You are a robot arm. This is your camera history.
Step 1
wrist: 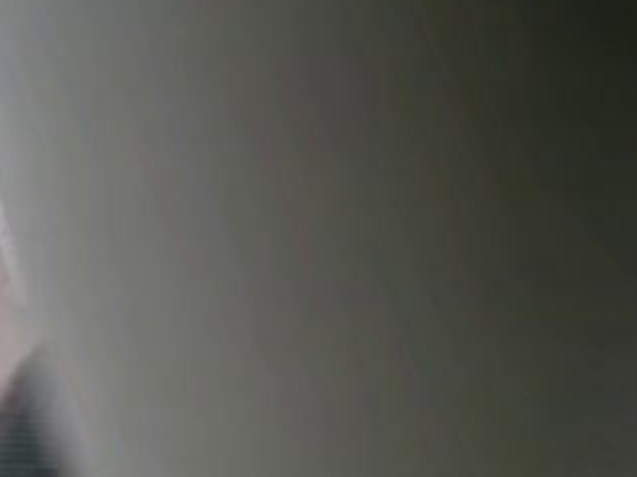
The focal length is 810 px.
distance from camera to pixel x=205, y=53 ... 0.062 m.
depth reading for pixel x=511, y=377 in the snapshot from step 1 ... 0.050 m.
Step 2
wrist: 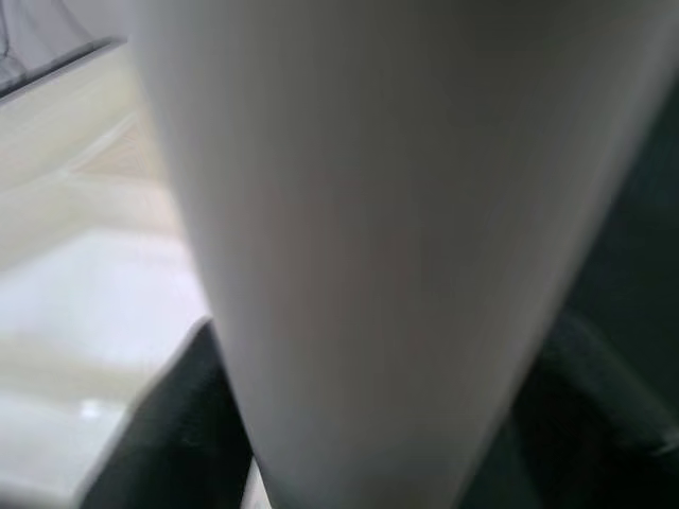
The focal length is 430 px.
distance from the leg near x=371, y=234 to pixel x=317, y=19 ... 0.023 m.
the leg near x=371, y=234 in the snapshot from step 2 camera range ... 0.049 m.
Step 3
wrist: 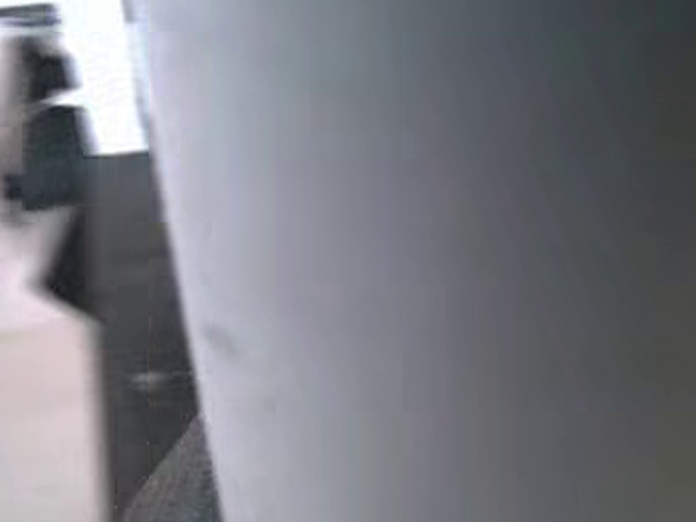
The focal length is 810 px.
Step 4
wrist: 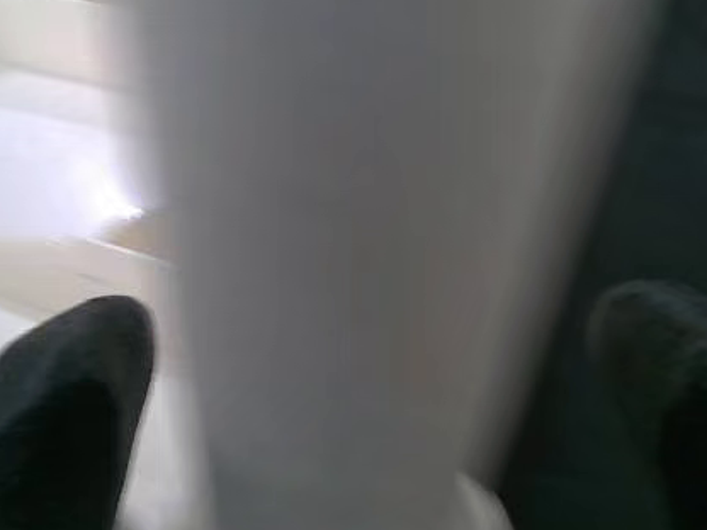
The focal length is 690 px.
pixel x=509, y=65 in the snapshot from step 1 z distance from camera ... 0.046 m.
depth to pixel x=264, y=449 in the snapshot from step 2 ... 0.067 m.
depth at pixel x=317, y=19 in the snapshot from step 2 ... 0.043 m.
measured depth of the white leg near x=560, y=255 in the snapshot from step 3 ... 0.046 m.
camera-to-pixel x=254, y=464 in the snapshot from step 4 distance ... 0.092 m.
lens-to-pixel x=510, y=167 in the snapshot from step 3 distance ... 0.045 m.
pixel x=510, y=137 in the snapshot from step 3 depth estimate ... 0.045 m.
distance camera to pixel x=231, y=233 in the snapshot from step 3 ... 0.057 m.
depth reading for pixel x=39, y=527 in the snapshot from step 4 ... 0.064 m.
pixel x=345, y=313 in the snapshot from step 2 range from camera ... 0.054 m.
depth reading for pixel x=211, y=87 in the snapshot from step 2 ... 0.047 m.
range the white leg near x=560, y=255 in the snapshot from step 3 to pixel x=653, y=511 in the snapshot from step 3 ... 0.020 m.
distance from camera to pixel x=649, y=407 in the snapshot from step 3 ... 0.049 m.
